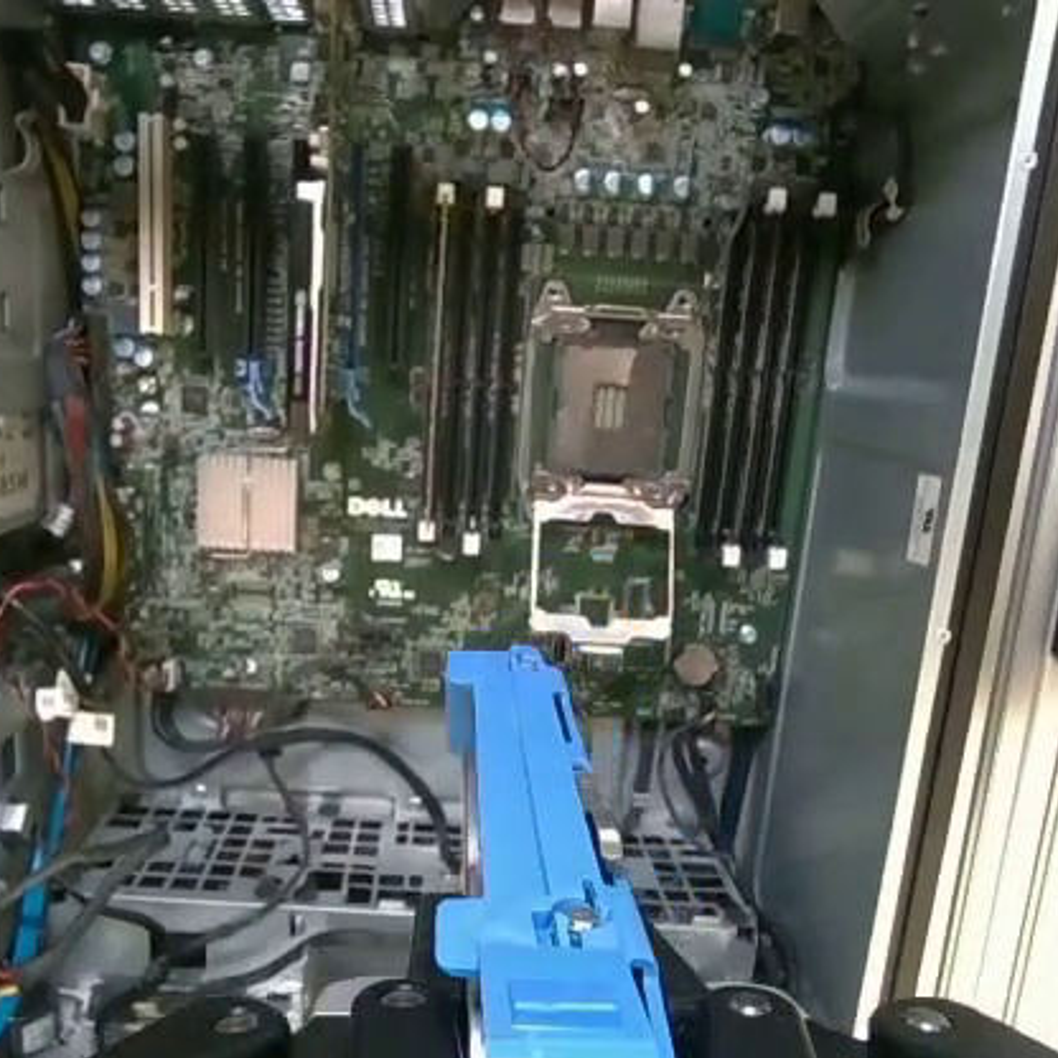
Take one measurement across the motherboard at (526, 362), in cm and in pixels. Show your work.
Real size ≈ 31.5 cm
Endpoints: (103, 362), (817, 362)
Size in pixels = 817 - 103 = 714 px
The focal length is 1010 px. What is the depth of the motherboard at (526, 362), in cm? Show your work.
Depth = focal length · real size / size in pixels = 1010 · 31.5 / 714 = 44.6 cm
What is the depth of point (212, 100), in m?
0.42
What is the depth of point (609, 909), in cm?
12.5
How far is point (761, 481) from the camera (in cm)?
45.6
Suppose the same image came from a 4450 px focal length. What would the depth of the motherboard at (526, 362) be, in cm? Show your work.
Depth = focal length · real size / size in pixels = 4450 · 31.5 / 714 = 196.3 cm
